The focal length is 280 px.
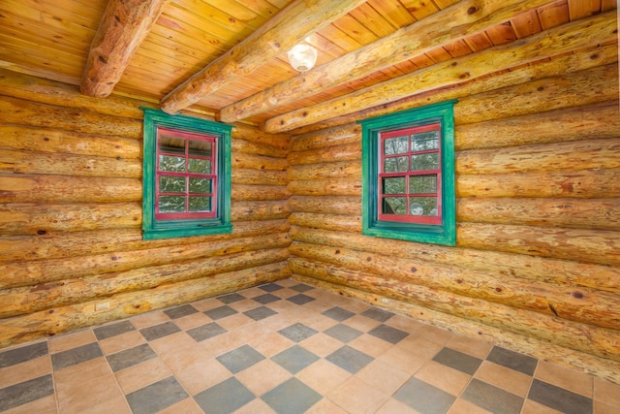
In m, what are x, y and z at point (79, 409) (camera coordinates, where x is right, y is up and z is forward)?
(-1.87, -1.65, 2.26)

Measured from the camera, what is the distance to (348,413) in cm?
224

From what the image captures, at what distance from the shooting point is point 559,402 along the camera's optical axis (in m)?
2.39

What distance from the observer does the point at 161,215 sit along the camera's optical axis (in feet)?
14.5

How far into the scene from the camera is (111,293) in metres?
3.84

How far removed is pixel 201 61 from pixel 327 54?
1428 mm

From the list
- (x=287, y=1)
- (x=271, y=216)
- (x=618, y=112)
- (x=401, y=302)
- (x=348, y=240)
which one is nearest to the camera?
(x=287, y=1)

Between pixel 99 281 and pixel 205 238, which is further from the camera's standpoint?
pixel 205 238

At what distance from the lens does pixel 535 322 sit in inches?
120

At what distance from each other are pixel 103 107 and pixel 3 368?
3.18m

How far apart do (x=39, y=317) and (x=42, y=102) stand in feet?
8.60

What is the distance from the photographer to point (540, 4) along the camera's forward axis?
6.36 feet

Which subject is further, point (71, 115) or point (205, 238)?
point (205, 238)

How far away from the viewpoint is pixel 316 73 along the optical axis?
10.8ft

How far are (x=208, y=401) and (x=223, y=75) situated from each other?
3130mm

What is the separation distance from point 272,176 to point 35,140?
3501mm

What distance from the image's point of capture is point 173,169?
25.1 ft

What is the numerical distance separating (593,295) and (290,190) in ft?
15.6

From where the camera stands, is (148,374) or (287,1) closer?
(287,1)

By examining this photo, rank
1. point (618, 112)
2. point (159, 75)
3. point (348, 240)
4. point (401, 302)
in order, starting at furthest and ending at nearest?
point (348, 240) → point (401, 302) → point (159, 75) → point (618, 112)

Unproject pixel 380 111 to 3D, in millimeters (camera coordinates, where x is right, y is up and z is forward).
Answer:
(1096, 1482, 4344)

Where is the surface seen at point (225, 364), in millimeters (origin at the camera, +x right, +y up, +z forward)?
(-881, -1630, 2891)

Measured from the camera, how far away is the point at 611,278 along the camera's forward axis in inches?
104
